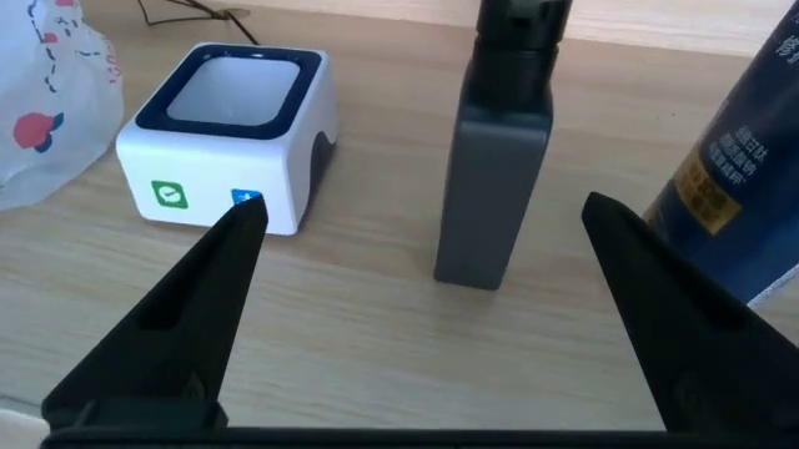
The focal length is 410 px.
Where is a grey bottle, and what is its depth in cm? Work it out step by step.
Location: (499, 161)
Edges: (455, 132), (545, 148)
Span in pixels = √((545 - 455)² + (148 - 132)²) = 91 px
Real span ≈ 3.3 cm
Distance from the camera = focal length × real span / span in pixels = 410 × 3.3 / 91 = 14.9 cm
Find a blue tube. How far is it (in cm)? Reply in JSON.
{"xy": [737, 186], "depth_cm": 14.9}
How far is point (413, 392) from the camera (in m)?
0.176
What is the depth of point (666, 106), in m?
0.355
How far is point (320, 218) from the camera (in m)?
0.248
